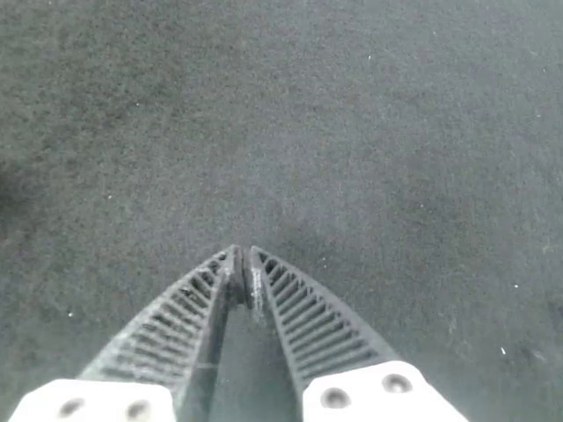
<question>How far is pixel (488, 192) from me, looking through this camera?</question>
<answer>about 20.5 cm</answer>
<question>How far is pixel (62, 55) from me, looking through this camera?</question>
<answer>about 18.2 cm</answer>
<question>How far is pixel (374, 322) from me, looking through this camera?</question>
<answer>about 17.0 cm</answer>
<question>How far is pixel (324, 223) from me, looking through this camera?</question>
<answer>about 18.1 cm</answer>
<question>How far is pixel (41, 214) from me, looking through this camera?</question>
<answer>about 15.7 cm</answer>
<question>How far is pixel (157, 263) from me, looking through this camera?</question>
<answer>about 16.0 cm</answer>
